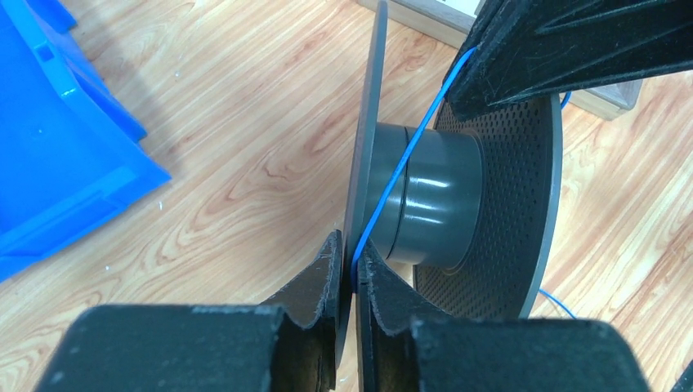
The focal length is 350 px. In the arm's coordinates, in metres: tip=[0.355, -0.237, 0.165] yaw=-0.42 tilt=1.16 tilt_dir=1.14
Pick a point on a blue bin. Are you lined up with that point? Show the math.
Blue bin: pixel (78, 171)
Where the gripper would land if it went straight down: (349, 240)
Gap right in the picture ≈ -0.231 m
Gap up in the picture ≈ 0.079 m
Picture right, in the arm's axes = (cos(yaw), sin(yaw)) = (cos(-0.42), sin(-0.42)) = (0.913, -0.408)
Picture up, in the arm's axes = (-sin(yaw), cos(yaw)) = (0.408, 0.913)
Move = gap right × picture right + gap up × picture up = -0.231 × (0.913, -0.408) + 0.079 × (0.408, 0.913) = (-0.179, 0.166) m
New position = tip + move = (0.355, -0.237) + (-0.179, 0.166) = (0.176, -0.071) m
Distance to move = √((-0.179)² + 0.166²) = 0.244 m
Lined up (within 0.02 m)? 0.244 ≥ 0.02, so no
